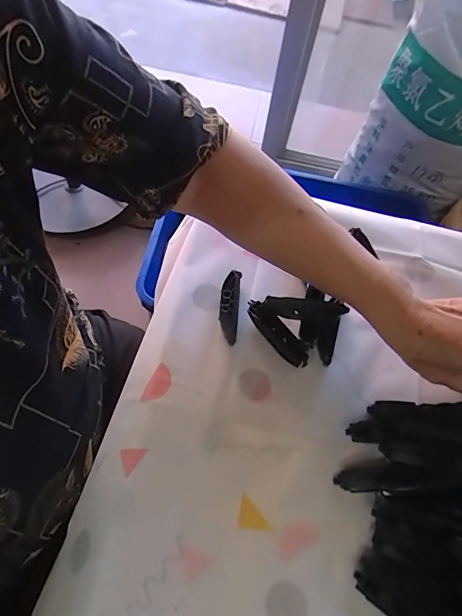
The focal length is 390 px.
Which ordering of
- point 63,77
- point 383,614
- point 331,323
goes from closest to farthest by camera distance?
point 63,77, point 383,614, point 331,323

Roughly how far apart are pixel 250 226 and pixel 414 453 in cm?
23.5

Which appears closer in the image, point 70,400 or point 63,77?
point 63,77

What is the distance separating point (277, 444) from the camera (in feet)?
1.143

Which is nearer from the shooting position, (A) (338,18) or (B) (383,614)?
(B) (383,614)

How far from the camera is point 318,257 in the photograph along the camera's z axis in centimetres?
33.2

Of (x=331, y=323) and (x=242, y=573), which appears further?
(x=331, y=323)

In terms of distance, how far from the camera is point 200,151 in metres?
0.295

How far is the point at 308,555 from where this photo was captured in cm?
30.9

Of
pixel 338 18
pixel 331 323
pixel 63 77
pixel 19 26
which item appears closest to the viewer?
pixel 19 26

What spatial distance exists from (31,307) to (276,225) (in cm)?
20.0

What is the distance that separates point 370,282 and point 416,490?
0.171 meters

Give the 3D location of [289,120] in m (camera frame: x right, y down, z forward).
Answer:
(0.169, -0.547, 1.131)

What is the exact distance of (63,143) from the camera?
0.261m

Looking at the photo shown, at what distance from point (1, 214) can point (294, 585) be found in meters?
0.339

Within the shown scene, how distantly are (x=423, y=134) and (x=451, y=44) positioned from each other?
152mm

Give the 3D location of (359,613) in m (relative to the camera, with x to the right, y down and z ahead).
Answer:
(0.097, 0.232, 0.295)

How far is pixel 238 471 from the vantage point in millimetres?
335

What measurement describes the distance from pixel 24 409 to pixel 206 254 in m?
0.229

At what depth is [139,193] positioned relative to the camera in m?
0.319

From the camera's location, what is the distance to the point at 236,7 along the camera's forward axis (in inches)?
67.73

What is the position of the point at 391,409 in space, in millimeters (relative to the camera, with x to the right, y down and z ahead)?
(149, 94, 360)

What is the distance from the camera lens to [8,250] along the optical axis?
257 mm
